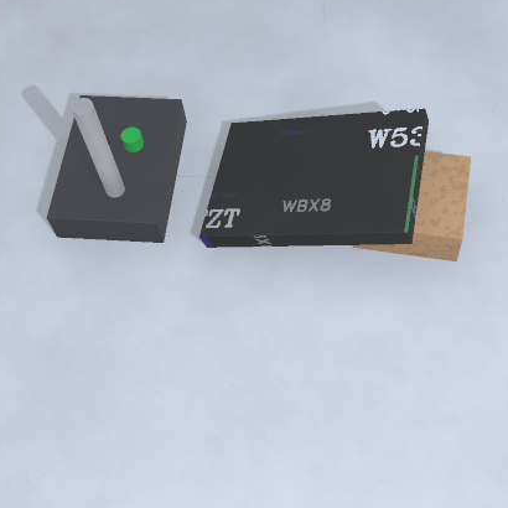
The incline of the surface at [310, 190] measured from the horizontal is 16°.
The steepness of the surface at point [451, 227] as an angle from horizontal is 0°.
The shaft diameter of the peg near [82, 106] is 1 centimetre.
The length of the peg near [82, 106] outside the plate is 7 centimetres.
